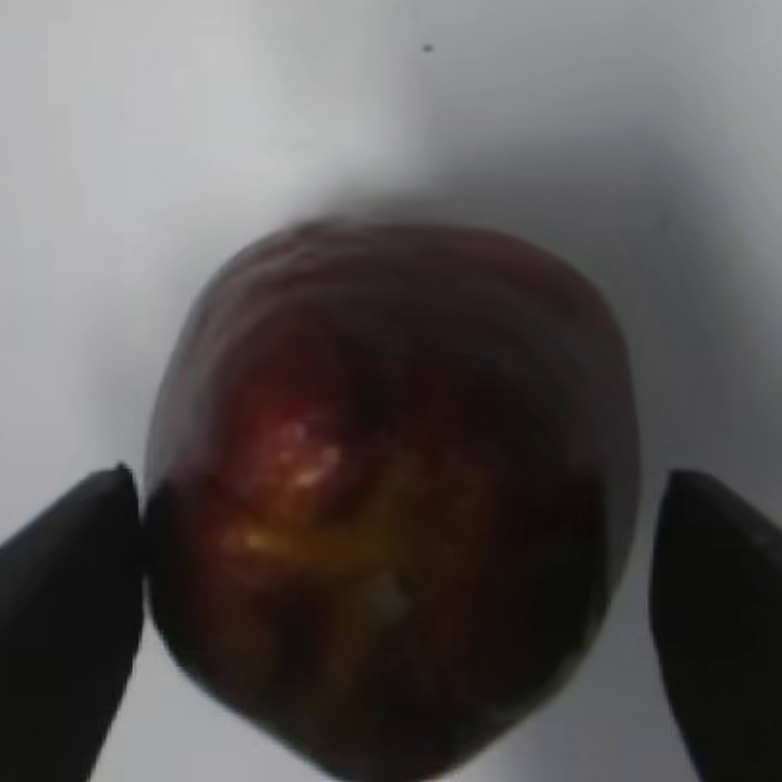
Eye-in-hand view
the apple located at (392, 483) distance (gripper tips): 0.03 m
